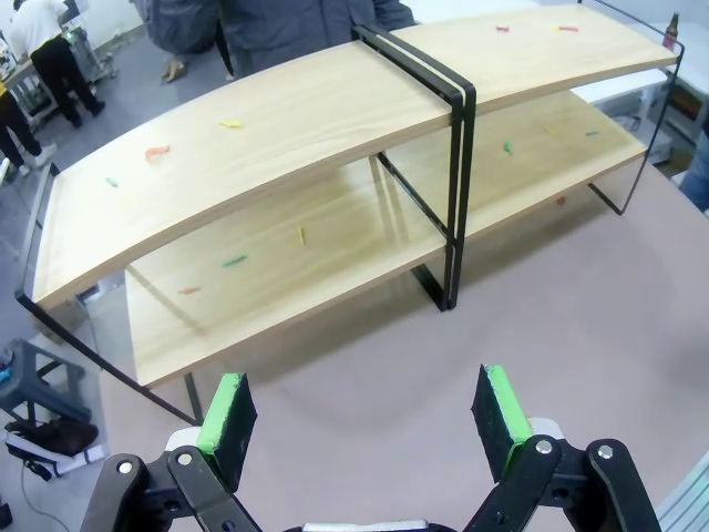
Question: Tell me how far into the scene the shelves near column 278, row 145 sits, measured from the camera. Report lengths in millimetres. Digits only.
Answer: 316

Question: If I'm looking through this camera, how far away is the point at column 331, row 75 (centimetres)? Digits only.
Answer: 37

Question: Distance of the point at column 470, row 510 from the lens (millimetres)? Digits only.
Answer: 425

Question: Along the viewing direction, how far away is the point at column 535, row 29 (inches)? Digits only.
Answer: 16

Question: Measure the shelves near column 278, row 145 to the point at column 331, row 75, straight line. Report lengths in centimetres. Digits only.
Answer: 12

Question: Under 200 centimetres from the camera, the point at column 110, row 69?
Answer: Nope

